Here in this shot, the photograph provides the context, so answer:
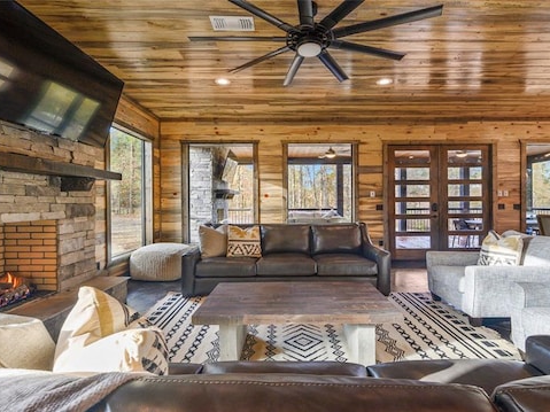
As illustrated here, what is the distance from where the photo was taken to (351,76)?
12.4 ft

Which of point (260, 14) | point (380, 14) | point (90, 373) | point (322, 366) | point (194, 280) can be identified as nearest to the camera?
point (90, 373)

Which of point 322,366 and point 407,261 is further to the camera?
point 407,261

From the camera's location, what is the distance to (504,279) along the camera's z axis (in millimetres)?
2687

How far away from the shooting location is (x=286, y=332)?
9.03ft

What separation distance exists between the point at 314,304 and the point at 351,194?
3872mm

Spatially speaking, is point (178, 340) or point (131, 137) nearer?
point (178, 340)

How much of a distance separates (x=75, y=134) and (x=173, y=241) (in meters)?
2.90

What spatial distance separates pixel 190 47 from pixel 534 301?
3550 mm

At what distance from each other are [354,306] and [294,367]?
0.93 meters

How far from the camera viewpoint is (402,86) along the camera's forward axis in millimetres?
4125

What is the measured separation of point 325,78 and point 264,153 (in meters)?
2.12

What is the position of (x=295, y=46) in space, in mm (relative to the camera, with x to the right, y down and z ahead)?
(150, -1129, 2225)

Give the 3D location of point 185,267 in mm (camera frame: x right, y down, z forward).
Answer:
(-1030, 718, 3674)

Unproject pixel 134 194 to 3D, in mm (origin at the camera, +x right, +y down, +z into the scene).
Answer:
(-2229, -182, 5098)

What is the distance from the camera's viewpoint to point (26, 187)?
2.72 metres

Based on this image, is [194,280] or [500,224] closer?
[194,280]

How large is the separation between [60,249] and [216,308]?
6.28 feet

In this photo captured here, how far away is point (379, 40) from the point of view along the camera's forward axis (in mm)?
2920

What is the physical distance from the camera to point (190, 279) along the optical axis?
3.68 meters

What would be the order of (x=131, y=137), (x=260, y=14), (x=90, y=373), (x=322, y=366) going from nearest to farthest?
(x=90, y=373), (x=322, y=366), (x=260, y=14), (x=131, y=137)

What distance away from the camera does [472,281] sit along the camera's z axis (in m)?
2.74

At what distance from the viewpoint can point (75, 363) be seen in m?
0.86
